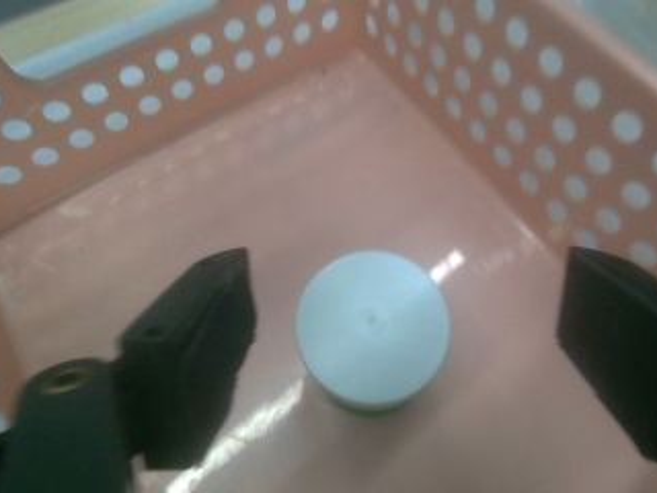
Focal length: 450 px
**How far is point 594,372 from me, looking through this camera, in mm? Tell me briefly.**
The camera sees point 594,372 at a depth of 84 mm.

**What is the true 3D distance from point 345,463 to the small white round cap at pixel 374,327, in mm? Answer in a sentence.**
The segment joining point 345,463 and the small white round cap at pixel 374,327 has a length of 67 mm.

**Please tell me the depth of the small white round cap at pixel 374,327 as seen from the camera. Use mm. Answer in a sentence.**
The distance between the lens and the small white round cap at pixel 374,327 is 113 mm.

